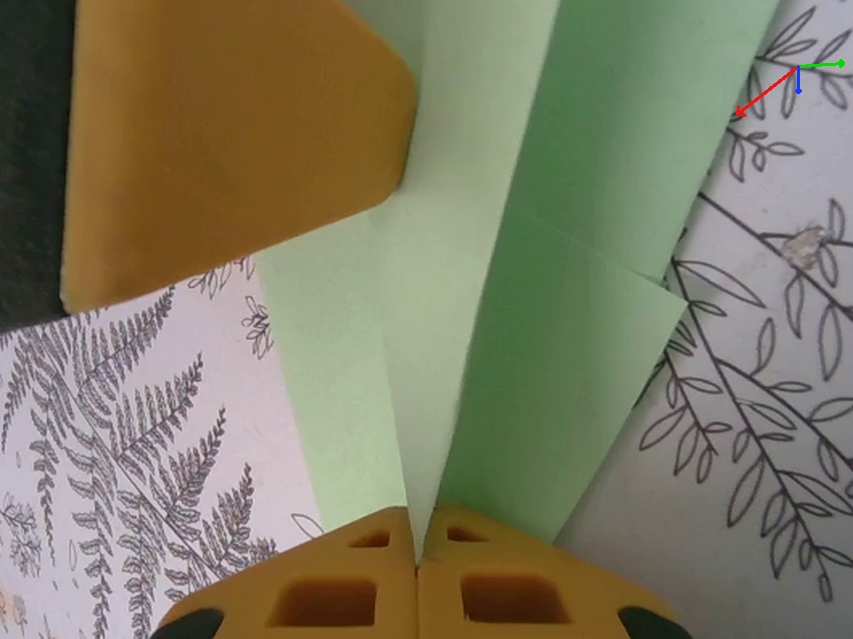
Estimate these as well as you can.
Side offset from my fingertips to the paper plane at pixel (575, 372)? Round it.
2 centimetres right

